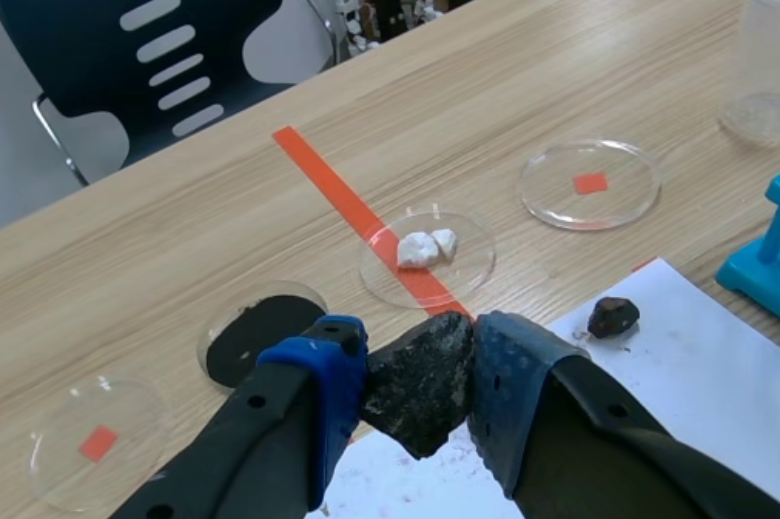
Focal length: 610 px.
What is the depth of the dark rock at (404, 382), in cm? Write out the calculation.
Real size ≈ 2.3 cm
Edges: (368, 380), (469, 387)
Size in the image = √((469 − 368)² + (387 − 380)²) = 101 px
Depth = focal length × real size / size in the image = 610 × 2.3 / 101 = 13.9 cm
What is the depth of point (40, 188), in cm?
131.7
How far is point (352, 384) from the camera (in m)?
0.130
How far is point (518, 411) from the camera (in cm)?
11.5
